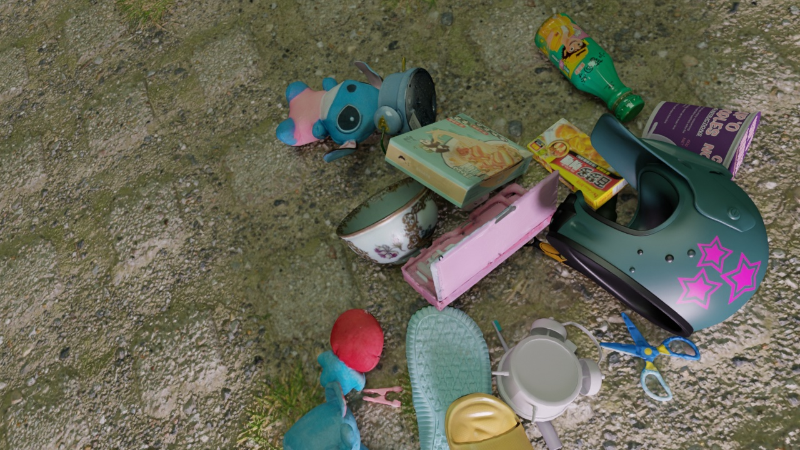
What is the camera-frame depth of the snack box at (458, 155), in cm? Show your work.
Edge pixels: (385, 159), (532, 155)
Real span across the line of sight ≈ 22.0 cm
Span in the image = √((532 − 385)² + (159 − 155)²) = 147 px
Focal length ≈ 570 px
Depth = focal length × real span ÷ span in the image = 570 × 22.0 ÷ 147 = 85.3 cm
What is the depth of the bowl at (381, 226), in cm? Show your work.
Edge pixels: (355, 252), (432, 192)
Real span across the line of sight ≈ 14.8 cm
Span in the image = √((432 − 355)² + (252 − 192)²) = 98 px
Depth = focal length × real span ÷ span in the image = 570 × 14.8 ÷ 98 = 86.1 cm
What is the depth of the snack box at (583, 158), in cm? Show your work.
Edge pixels: (543, 132), (617, 193)
Real span across the line of sight ≈ 14.6 cm
Span in the image = √((617 − 543)² + (193 − 132)²) = 96 px
Depth = focal length × real span ÷ span in the image = 570 × 14.6 ÷ 96 = 86.7 cm
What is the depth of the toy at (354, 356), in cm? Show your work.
Edge pixels: (360, 309), (323, 387)
Real span across the line of sight ≈ 12.7 cm
Span in the image = √((360 − 323)² + (387 − 309)²) = 86 px
Depth = focal length × real span ÷ span in the image = 570 × 12.7 ÷ 86 = 84.2 cm
